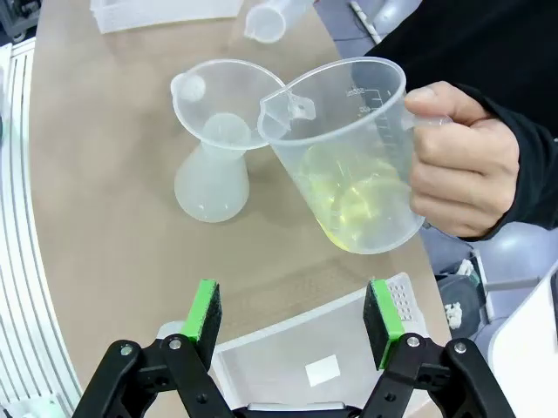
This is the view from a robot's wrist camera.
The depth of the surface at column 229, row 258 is 42.9 cm.
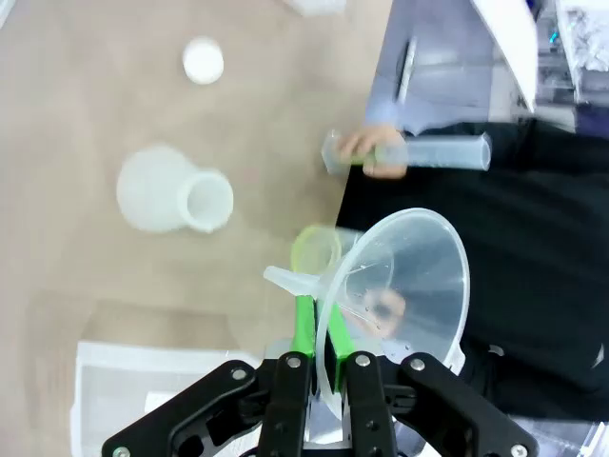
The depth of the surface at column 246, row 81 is 45.2 cm.
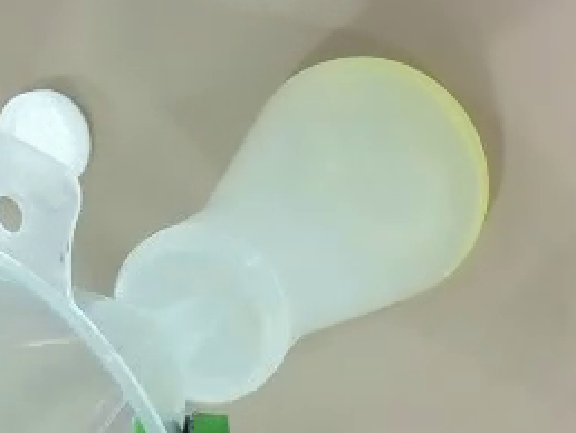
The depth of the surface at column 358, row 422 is 39.3 cm.
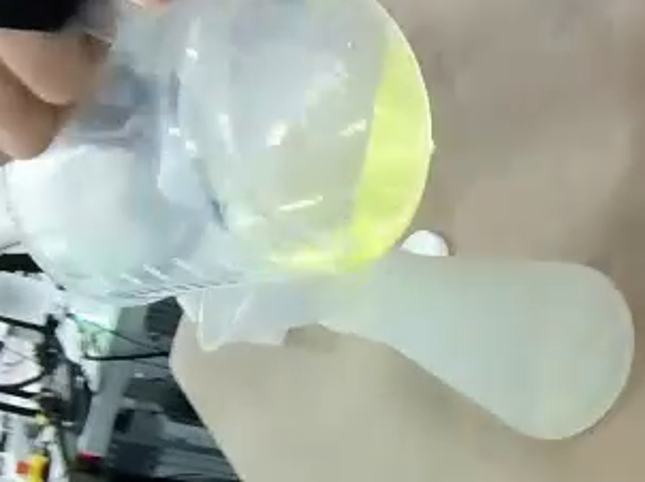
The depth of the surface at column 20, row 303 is 192.1 cm.
